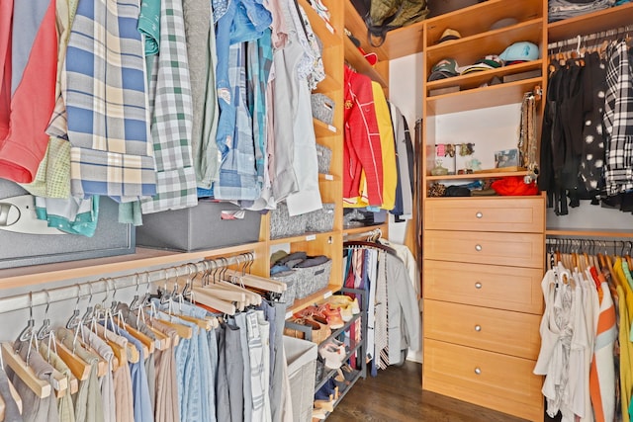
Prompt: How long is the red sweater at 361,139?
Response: 2.3 feet

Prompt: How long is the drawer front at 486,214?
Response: 2.1 feet

